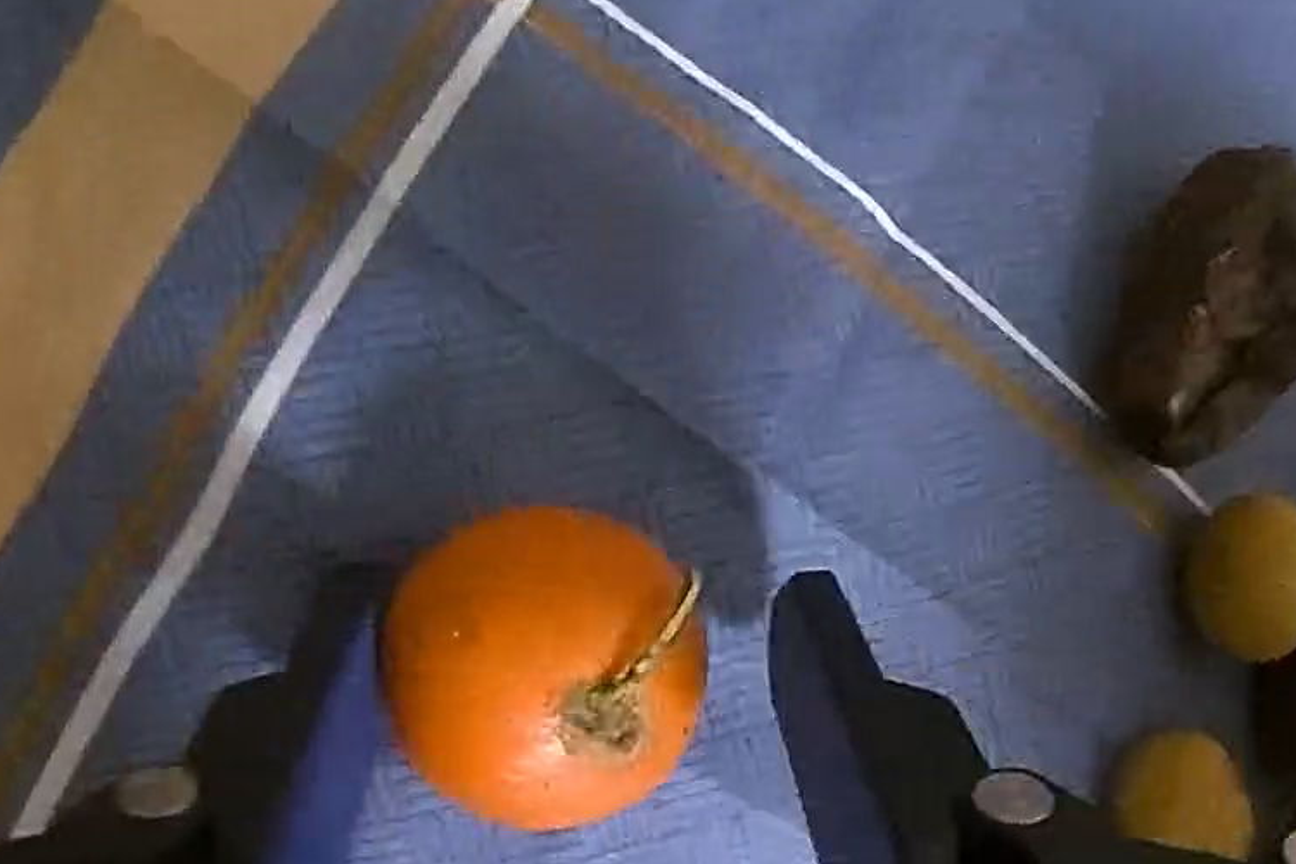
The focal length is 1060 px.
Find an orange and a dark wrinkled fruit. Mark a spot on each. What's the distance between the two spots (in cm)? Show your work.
Orange: pixel (541, 645), depth ≈ 9.7 cm
Dark wrinkled fruit: pixel (1243, 270), depth ≈ 13.0 cm
Gap in the image plane ≈ 10.6 cm
Depth gap = 13.0 - 9.7 = 3.3 cm
Distance = √(gap in the image plane² + depth gap²) = √(10.6² + 3.3²) = 11.1 cm
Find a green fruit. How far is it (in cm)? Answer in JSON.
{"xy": [1251, 574], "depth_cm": 13.0}
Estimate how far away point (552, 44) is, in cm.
13.0
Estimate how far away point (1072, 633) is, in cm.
13.3
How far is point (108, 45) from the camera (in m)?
0.116
